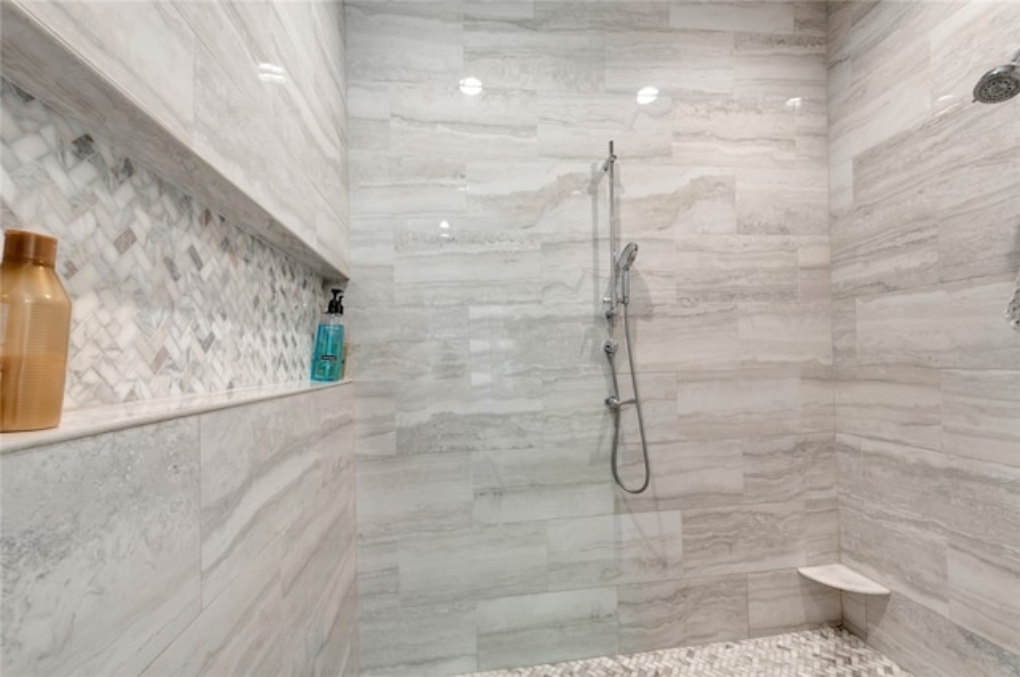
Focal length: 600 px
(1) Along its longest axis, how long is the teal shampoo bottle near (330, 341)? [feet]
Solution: 0.7 feet
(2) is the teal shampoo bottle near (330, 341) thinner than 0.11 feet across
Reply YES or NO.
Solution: NO
